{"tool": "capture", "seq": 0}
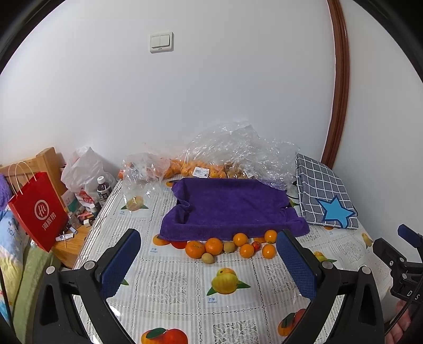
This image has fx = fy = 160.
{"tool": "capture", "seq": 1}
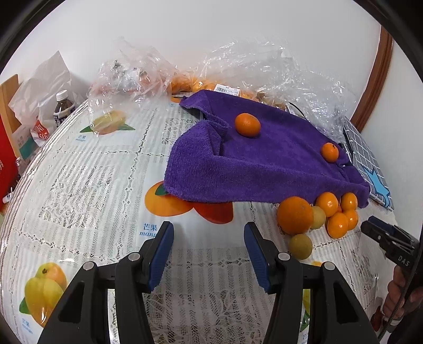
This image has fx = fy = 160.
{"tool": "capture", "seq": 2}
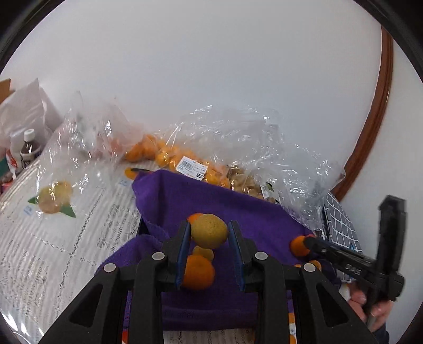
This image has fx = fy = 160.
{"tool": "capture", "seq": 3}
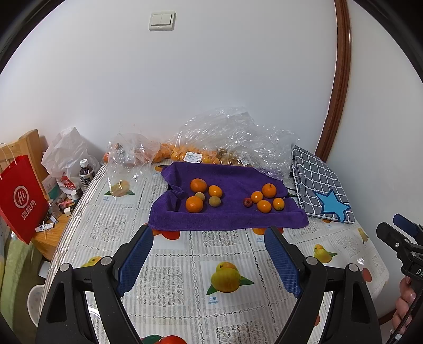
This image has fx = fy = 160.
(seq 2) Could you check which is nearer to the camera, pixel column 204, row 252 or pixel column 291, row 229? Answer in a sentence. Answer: Between pixel column 204, row 252 and pixel column 291, row 229, the one that comes first in depth is pixel column 204, row 252.
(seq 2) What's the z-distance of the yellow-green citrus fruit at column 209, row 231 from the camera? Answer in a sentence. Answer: The yellow-green citrus fruit at column 209, row 231 lies at roughly 11 cm from the camera.
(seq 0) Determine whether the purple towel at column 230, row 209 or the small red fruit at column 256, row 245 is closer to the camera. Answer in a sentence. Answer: Depth-wise, of the purple towel at column 230, row 209 and the small red fruit at column 256, row 245, the nearer is the small red fruit.
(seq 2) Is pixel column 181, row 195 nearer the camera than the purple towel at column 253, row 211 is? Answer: yep
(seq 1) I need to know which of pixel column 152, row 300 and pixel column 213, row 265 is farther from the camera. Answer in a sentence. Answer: Comparing pixel column 213, row 265 and pixel column 152, row 300, the more distant object is pixel column 213, row 265.
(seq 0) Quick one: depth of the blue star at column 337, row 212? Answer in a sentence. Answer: The blue star at column 337, row 212 appears at a camera distance of 42 cm.
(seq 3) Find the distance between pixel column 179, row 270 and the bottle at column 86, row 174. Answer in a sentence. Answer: The bottle at column 86, row 174 lies at a distance from pixel column 179, row 270 of about 44 cm.
